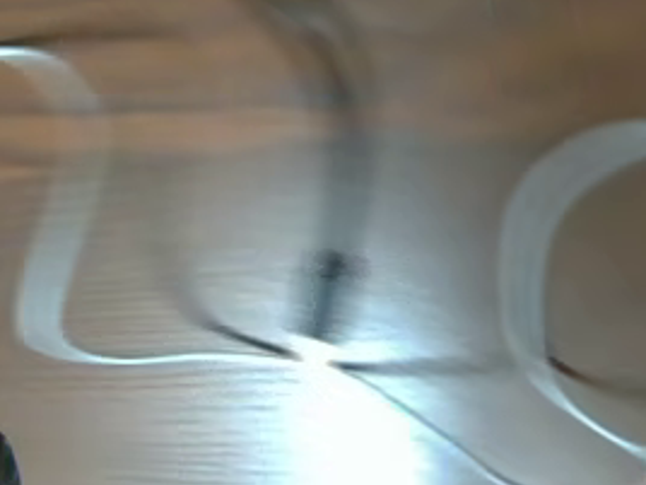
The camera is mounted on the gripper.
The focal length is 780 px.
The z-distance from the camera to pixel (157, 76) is 0.285 m.
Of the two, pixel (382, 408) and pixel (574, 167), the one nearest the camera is pixel (574, 167).
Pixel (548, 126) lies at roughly 0.260 m from the camera.
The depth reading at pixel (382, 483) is 0.316 m.
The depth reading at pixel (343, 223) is 0.286 m.
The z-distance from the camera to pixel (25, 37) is 0.292 m.
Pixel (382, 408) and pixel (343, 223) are 0.076 m apart.
